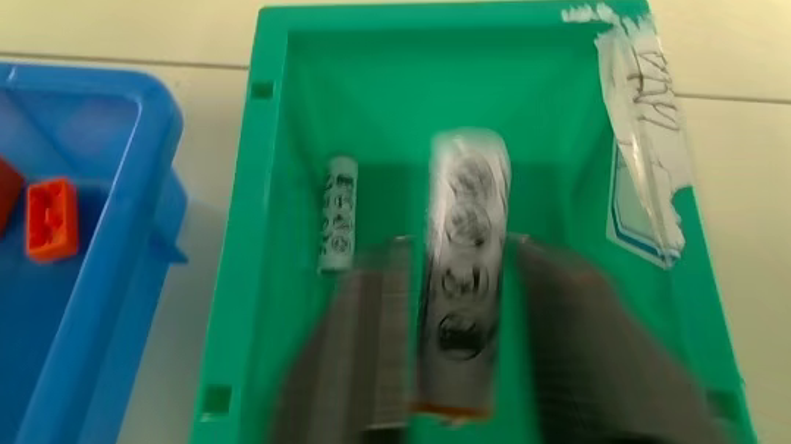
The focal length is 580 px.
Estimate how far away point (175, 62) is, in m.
0.275
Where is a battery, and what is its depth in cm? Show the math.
Location: (471, 169)
Opposite edges: (424, 270), (499, 276)
Apparent size = sqrt((499 - 424)^2 + (276 - 270)^2) = 75 px
Physical size ≈ 1.3 cm
Depth = focal length * physical size / apparent size = 580 * 1.3 / 75 = 10.1 cm
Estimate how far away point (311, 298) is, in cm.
19.6
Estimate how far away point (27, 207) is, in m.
0.228
